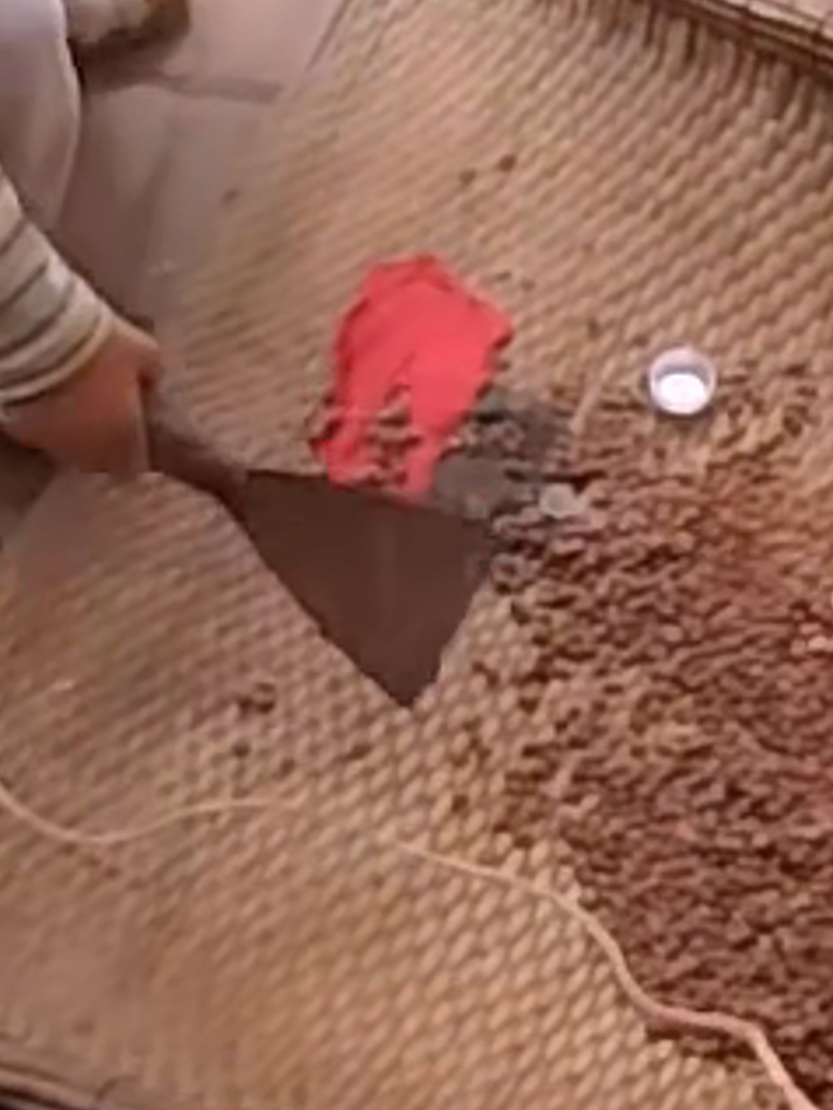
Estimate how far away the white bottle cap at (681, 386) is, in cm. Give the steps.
Endpoints: (645, 380), (718, 380)
Physical size ≈ 3.5 cm
Size in pixels = 718 - 645 = 73 px
Focal length ≈ 2010 px
Depth = focal length * physical size / size in pixels = 2010 * 3.5 / 73 = 96.4 cm
